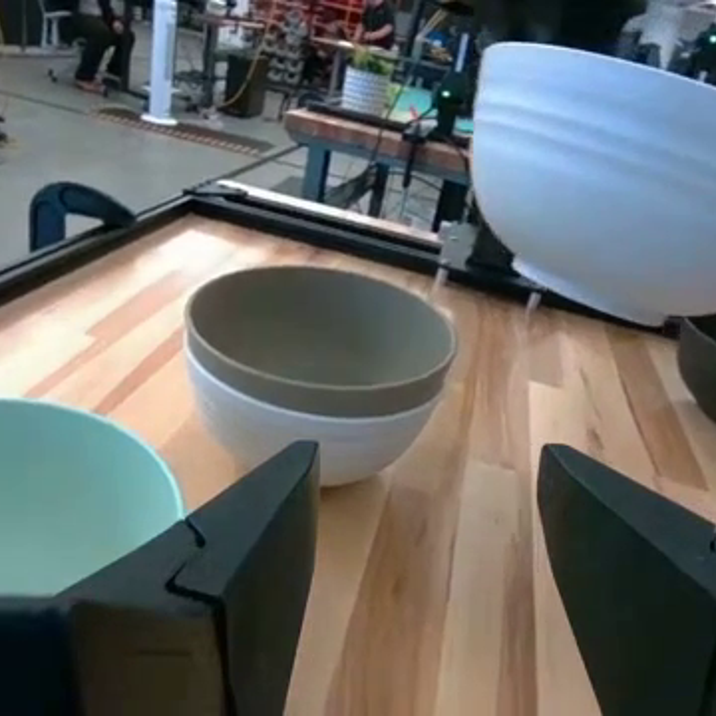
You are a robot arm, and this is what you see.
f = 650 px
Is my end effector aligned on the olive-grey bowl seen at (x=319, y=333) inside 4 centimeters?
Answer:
No
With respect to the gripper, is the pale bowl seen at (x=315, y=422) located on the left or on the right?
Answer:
Left
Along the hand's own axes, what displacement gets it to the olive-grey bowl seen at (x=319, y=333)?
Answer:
Left 5.3 centimeters, down 7.1 centimeters and forward 31.0 centimeters
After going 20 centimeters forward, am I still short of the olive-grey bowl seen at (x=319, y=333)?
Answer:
Yes
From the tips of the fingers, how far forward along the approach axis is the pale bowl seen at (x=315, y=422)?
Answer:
Approx. 18.5 centimeters
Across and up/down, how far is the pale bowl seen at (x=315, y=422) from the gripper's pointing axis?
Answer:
Left 4.3 centimeters and down 7.7 centimeters
